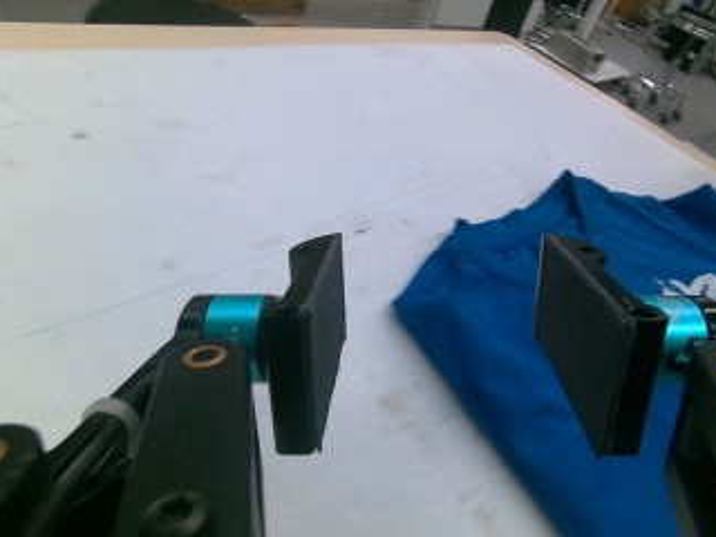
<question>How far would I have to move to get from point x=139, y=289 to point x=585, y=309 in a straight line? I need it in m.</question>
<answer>around 0.172 metres</answer>
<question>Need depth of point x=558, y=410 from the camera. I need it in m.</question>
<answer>around 0.189 metres</answer>
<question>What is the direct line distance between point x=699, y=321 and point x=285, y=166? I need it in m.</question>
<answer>around 0.241 metres</answer>
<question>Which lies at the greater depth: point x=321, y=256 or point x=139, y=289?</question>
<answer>point x=139, y=289</answer>
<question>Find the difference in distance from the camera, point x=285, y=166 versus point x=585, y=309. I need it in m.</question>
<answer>around 0.198 metres</answer>
